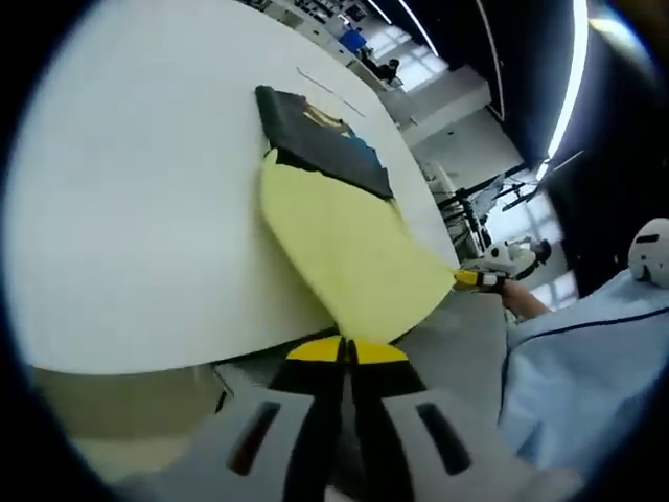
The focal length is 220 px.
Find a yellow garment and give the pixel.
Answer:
(345, 241)

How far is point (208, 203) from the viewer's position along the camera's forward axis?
16.6 centimetres

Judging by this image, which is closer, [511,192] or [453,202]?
[453,202]

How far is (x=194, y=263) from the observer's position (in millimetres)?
140

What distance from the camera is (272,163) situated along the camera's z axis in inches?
9.06

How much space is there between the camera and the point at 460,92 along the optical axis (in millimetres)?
3037

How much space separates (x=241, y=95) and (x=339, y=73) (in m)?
0.72

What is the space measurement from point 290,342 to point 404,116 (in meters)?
3.27

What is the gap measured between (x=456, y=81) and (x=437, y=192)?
2944 mm

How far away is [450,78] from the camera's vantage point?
3108 mm

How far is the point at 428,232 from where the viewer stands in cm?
61.0

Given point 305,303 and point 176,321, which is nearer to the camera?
point 176,321

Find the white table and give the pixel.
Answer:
[136, 209]

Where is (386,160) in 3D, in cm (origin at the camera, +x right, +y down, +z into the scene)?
(11.9, -24.5, 58.8)

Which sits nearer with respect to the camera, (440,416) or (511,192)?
(440,416)

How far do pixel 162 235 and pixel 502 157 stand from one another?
5.39 metres

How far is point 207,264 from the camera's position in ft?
0.48

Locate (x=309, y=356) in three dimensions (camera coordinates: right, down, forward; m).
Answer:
(-0.017, 0.053, 0.096)

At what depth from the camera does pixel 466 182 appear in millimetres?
4144
